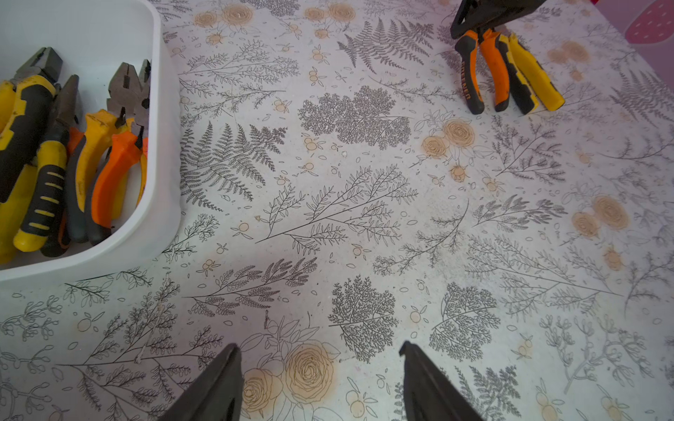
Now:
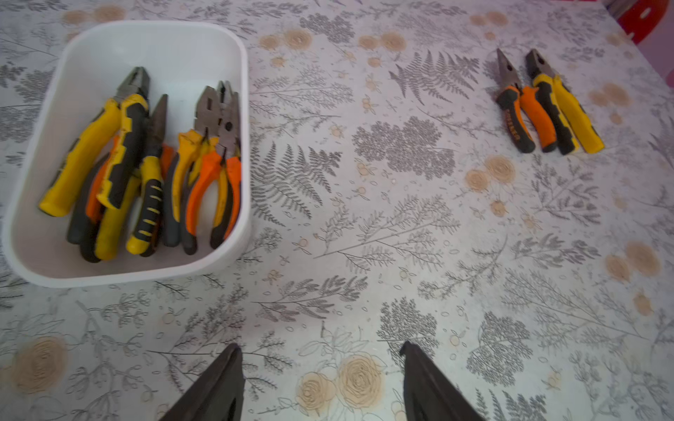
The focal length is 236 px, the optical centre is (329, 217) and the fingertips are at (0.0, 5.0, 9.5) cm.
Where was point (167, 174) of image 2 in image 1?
[72, 160]
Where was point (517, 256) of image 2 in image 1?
[480, 221]
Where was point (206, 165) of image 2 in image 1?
[117, 147]
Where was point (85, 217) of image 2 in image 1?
out of view
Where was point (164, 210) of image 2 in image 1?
[67, 200]
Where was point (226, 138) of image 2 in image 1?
[143, 116]
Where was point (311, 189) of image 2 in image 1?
[252, 169]
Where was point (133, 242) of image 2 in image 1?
[23, 237]
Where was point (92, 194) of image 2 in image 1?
out of view
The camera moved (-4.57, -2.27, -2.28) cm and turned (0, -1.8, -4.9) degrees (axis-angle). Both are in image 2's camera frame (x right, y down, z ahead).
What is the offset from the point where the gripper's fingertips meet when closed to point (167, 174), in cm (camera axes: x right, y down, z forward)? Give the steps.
Same point in image 1: (72, 160)
Lens distortion: small
With the camera's turn undone = (72, 160) rotated by (0, 1.8, 4.9) degrees = (93, 141)
Parallax in x = 93 - 167 = -74 px
Pixels from centre = 93 - 329 = -236 px
Depth = (focal length · move right - pixels from centre · move ahead) / parallax = (236 · (-4.57) - (-236) · (-2.28)) / (-74) = (-1078.52 - 538.08) / (-74) = -1616.6 / (-74) = 21.8 cm
Right of the camera ≈ -14.9 cm
Down from the camera ≈ -3.8 cm
Offset = (right, down, depth) - fingertips = (-14.9, -3.8, 21.8) - (0.0, 5.0, 9.5) = (-14.9, -8.8, 12.3) cm
Between the fingers? no
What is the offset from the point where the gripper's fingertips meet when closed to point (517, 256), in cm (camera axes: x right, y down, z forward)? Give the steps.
Same point in image 1: (480, 221)
Lens distortion: small
With the camera's turn undone = (480, 221) rotated by (0, 1.8, 4.9) degrees = (490, 235)
Parallax in x = 490 - 517 = -27 px
Pixels from centre = 490 - 329 = 161 px
Depth = (focal length · move right - pixels from centre · move ahead) / parallax = (236 · (-4.57) - 161 · (-2.28)) / (-27) = (-1078.52 - (-367.08)) / (-27) = -711.44 / (-27) = 26.3 cm
Right of the camera ≈ 21.0 cm
Down from the camera ≈ 4.0 cm
Offset = (right, down, depth) - fingertips = (21.0, 4.0, 26.3) - (0.0, 5.0, 9.5) = (21.0, -1.0, 16.8) cm
Between the fingers? no
